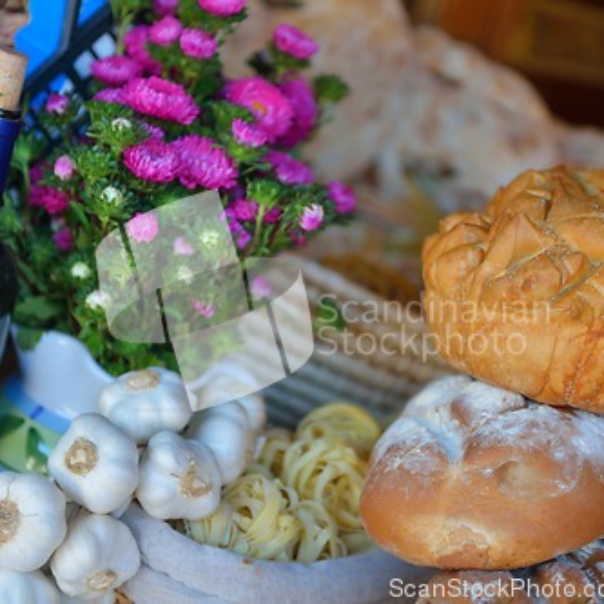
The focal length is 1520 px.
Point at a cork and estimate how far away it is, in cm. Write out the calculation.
Position in the image: (6, 78)
Edge pixels: (0, 107), (9, 49)
Apparent span = √((9 - 0)² + (107 - 49)²) = 59 px
Real span ≈ 3.4 cm
Depth = focal length · real span / apparent span = 1520 · 3.4 / 59 = 87.6 cm
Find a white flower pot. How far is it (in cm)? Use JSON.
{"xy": [38, 405], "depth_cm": 98.2}
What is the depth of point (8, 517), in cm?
82.9
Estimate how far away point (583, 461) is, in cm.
85.4
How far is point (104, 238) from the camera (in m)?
0.920
